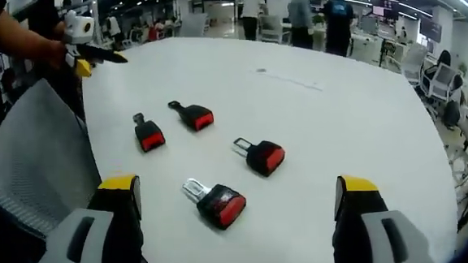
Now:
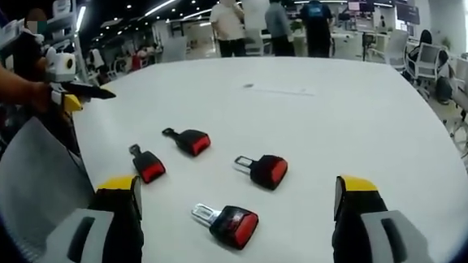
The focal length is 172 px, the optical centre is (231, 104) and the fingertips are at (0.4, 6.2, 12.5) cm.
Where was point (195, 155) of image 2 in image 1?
[197, 130]
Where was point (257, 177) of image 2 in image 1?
[253, 161]
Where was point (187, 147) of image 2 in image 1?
[190, 121]
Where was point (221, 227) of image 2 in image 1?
[208, 205]
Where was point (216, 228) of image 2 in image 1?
[203, 205]
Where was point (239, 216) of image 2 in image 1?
[227, 196]
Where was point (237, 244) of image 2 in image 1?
[221, 225]
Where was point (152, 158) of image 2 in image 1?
[154, 128]
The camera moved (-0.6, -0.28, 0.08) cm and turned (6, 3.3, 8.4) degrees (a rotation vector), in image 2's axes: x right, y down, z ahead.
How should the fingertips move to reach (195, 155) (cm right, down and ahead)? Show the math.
In image 1: (197, 130)
Lens distortion: small
Without the rotation = (197, 130) rotated by (-6, -3.3, -8.4) degrees = (191, 155)
Disparity in x = 191 - 195 = -4 px, too small to triangulate
Depth: about 33.2 cm
Right of the camera: about -7.3 cm
Down from the camera: about 10.4 cm
Offset = (right, down, depth) - fingertips = (-7.3, 10.4, 33.2) - (0.4, 6.2, 12.5) = (-7.7, 4.2, 20.7) cm
Between the fingers? no
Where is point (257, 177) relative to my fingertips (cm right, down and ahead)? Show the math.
In image 1: (253, 161)
Lens distortion: small
Without the rotation = (253, 161) rotated by (-6, -3.3, -8.4) degrees = (253, 178)
Disparity in x = 253 - 257 = -4 px, too small to triangulate
Depth: about 24.2 cm
Right of the camera: about 4.0 cm
Down from the camera: about 11.1 cm
Offset = (right, down, depth) - fingertips = (4.0, 11.1, 24.2) - (0.4, 6.2, 12.5) = (3.6, 4.9, 11.7) cm
Between the fingers? no
